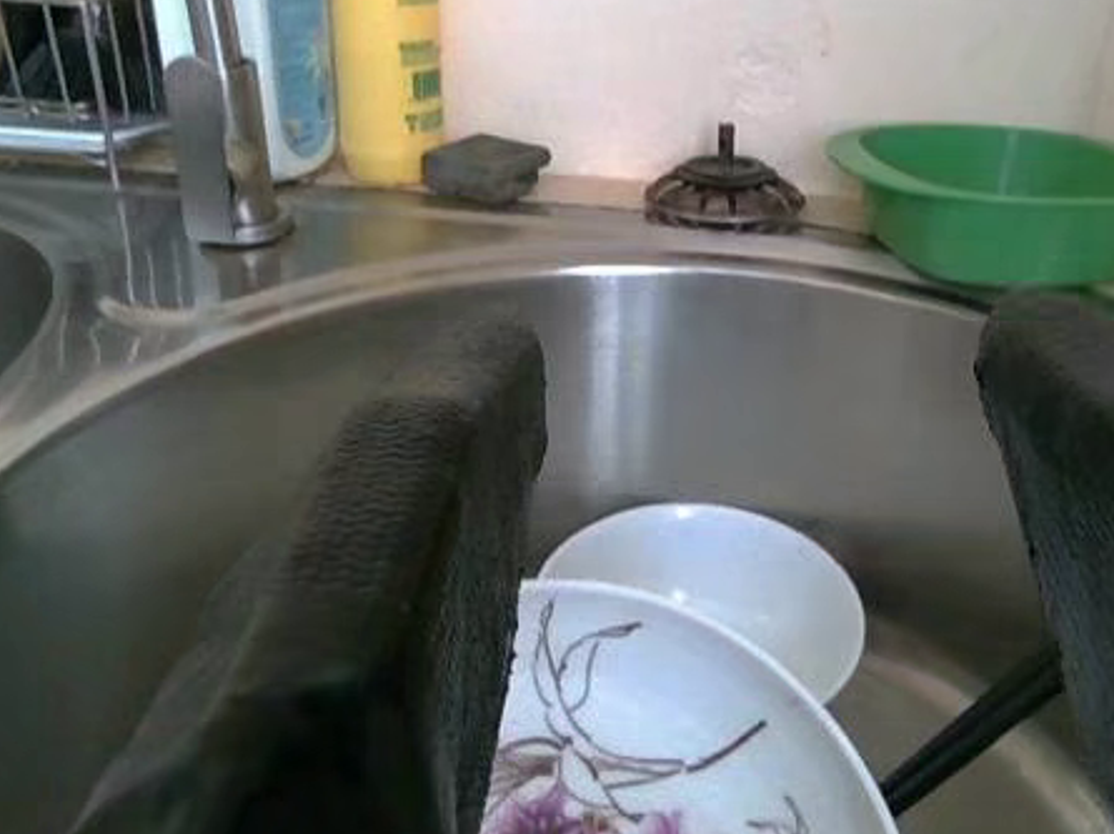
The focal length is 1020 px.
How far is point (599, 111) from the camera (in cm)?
53.0
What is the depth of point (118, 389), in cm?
32.0
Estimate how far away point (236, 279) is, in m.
0.403
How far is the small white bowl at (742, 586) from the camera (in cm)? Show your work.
Physical span ≈ 11.8 cm
Edges: (597, 522), (863, 639)
Span in pixels = √((863 − 597)² + (639 − 522)²) = 291 px
Distance = focal length × physical span ÷ span in pixels = 1020 × 11.8 ÷ 291 = 41.4 cm
